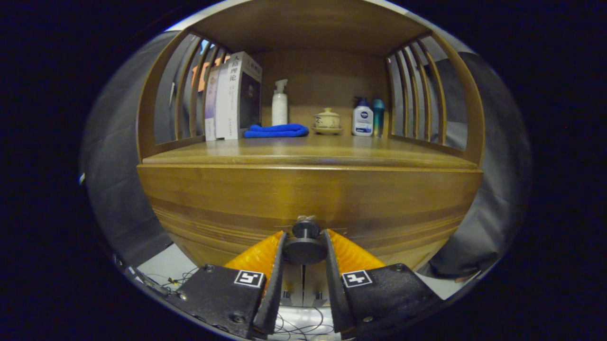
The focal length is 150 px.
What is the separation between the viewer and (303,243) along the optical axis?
0.103m

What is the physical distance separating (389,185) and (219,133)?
358mm

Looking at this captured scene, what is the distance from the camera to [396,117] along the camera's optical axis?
394mm

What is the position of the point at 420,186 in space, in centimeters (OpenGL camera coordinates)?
(11.3, -1.5, -12.1)

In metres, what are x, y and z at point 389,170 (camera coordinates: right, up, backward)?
(0.069, 0.003, -0.117)

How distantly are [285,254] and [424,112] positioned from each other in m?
0.407

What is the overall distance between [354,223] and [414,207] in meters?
0.070

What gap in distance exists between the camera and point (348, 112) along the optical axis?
1.427ft

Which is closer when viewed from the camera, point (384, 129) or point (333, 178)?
point (333, 178)

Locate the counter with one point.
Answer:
[308, 151]

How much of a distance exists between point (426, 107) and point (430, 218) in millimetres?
280

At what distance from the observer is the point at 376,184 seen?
0.122m

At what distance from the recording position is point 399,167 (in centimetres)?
11.9

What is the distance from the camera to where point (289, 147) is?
0.559ft

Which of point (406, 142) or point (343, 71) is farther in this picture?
point (343, 71)

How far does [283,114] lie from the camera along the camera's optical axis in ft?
1.315

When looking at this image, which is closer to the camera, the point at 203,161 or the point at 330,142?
the point at 203,161

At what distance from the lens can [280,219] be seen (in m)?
0.137

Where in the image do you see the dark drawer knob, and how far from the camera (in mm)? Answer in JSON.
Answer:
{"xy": [304, 243], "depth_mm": 103}
